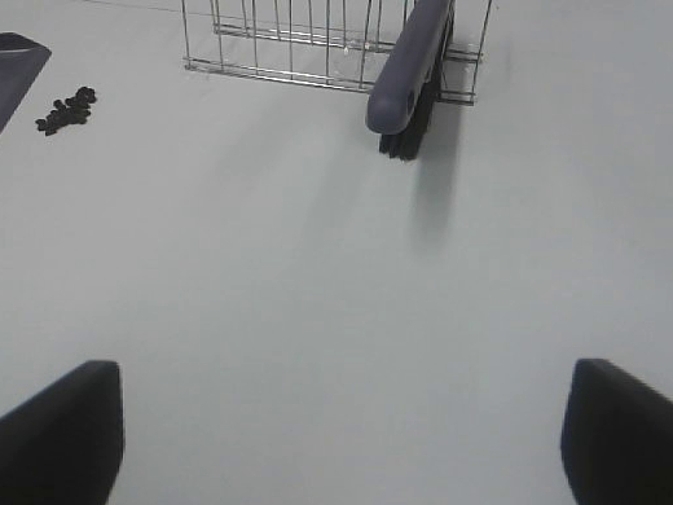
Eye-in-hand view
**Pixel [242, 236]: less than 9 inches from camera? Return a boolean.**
false

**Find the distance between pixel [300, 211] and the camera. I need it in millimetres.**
529 millimetres

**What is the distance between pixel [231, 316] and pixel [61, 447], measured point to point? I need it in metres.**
0.367 metres

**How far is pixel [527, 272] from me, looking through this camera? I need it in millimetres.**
489 millimetres

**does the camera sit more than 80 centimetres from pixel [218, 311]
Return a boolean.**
false

